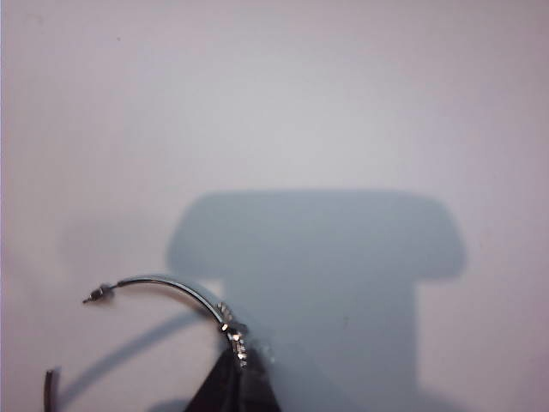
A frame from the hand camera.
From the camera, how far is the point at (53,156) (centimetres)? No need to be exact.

Roughly 11 cm from the viewpoint.

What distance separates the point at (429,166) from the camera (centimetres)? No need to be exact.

Around 11 cm.

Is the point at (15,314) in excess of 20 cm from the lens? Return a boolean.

False

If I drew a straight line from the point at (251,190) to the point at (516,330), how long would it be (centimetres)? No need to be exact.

Best guess: 8 cm.

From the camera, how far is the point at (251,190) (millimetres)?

Its depth is about 108 mm.

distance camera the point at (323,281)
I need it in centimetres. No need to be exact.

About 10 cm from the camera.

